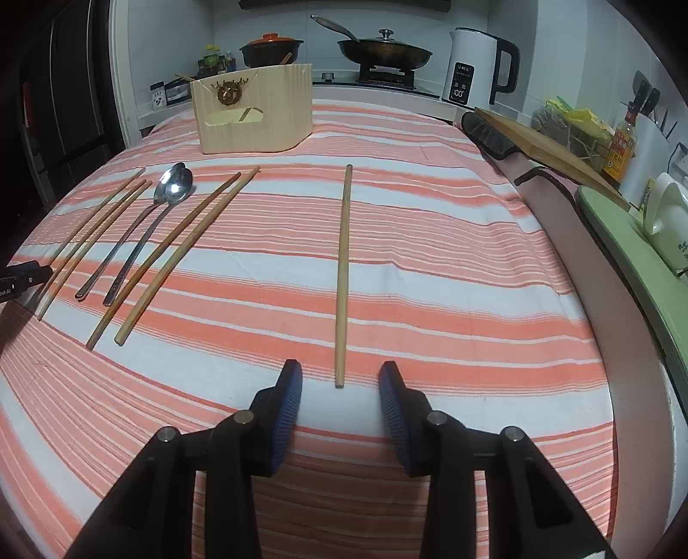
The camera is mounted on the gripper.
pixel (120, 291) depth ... 153 mm
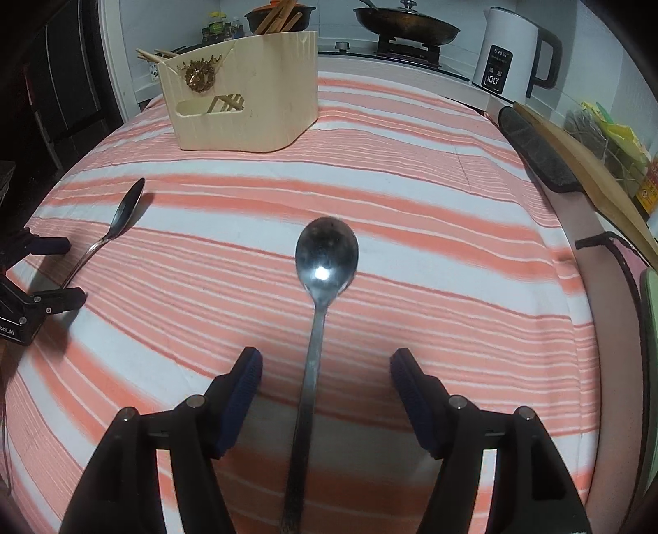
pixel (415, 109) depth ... 319 mm
